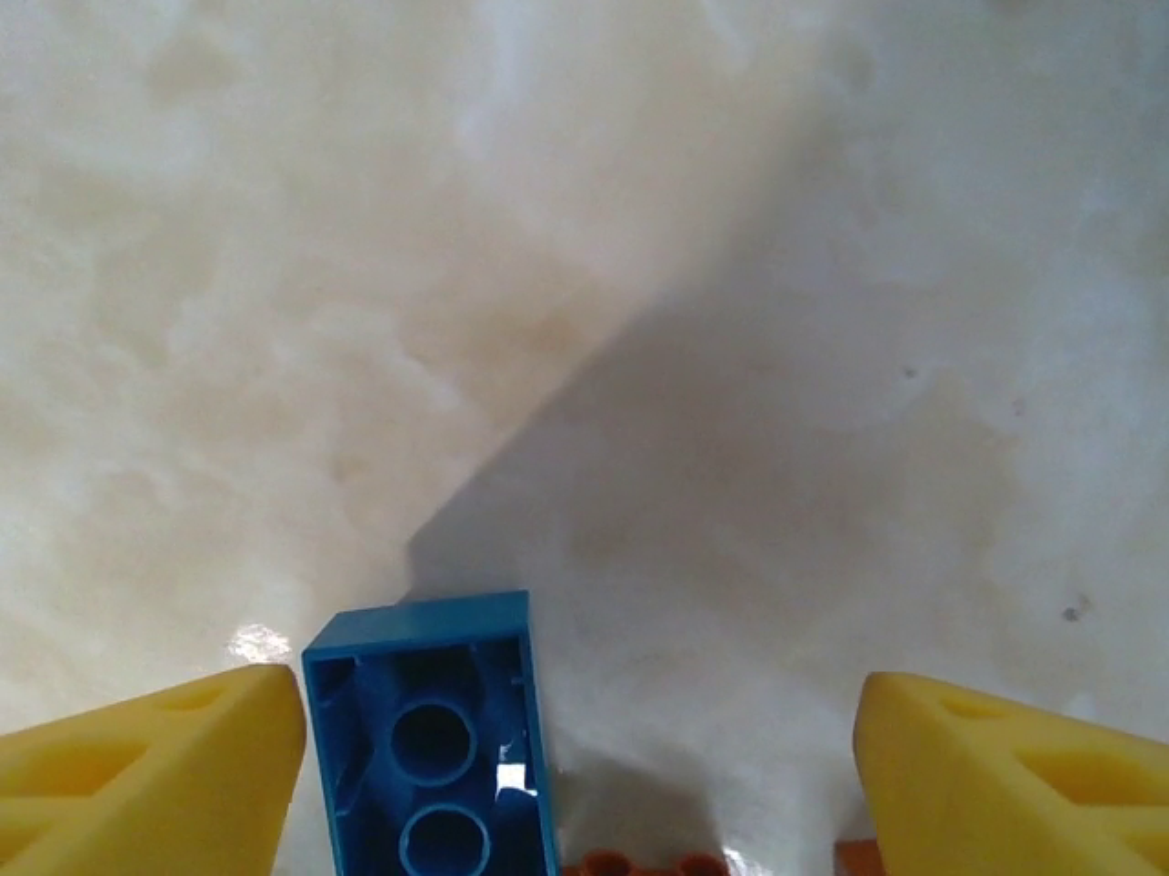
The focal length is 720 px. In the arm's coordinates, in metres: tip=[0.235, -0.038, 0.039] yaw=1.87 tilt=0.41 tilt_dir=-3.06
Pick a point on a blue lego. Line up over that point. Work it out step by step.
Blue lego: at (430, 749)
Going straight down, the gripper lands at: (561, 632)
Offset right in the image ≈ -0.021 m
Offset up in the image ≈ -0.011 m
Image right, in the arm's axes = (cos(yaw), sin(yaw)) = (cos(1.87), sin(1.87)) = (-0.295, 0.956)
Image up, in the arm's axes = (-sin(yaw), cos(yaw)) = (-0.956, -0.295)
Move = offset right * image right + offset up * image up = -0.021 * (-0.295, 0.956) + (-0.011) * (-0.956, -0.295) = (0.017, -0.017) m
New position = tip + move = (0.235, -0.038) + (0.017, -0.017) = (0.252, -0.055) m
Length of the move = sqrt(0.017^2 + (-0.017)^2) = 0.024 m
Lined up before the move (within 0.02 m)? 0.024 >= 0.02, so no
